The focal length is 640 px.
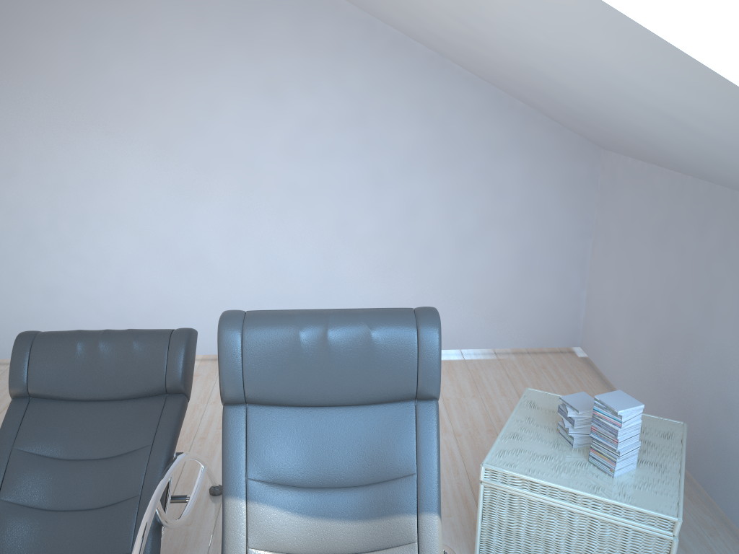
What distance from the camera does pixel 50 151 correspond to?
4.14 meters

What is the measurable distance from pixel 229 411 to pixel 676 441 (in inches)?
75.1

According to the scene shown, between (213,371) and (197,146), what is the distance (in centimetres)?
154

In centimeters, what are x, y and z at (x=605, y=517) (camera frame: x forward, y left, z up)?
(240, -89, -90)

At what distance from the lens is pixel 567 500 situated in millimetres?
2460

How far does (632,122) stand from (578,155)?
1762mm

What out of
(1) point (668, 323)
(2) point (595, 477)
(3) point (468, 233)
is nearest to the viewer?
(2) point (595, 477)

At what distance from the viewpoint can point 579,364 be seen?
459 centimetres

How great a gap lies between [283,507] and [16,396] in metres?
1.37

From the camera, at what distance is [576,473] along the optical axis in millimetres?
2527

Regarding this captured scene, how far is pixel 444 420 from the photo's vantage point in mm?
3860

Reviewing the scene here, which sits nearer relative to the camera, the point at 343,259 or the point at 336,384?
the point at 336,384

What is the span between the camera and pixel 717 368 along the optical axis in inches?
120

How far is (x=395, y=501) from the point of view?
6.54 ft

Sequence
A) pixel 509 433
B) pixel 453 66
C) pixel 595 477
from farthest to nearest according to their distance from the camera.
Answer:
pixel 453 66, pixel 509 433, pixel 595 477

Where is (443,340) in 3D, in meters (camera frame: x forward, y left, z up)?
(4.70, -0.54, -0.47)

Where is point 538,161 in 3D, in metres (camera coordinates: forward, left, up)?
(4.32, -1.14, 0.78)

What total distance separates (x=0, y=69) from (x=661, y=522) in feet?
14.2

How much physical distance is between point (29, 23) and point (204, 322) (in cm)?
218

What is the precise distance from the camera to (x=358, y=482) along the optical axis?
6.70 feet

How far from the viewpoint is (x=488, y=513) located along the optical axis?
2.64 metres

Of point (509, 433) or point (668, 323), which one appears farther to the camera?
point (668, 323)
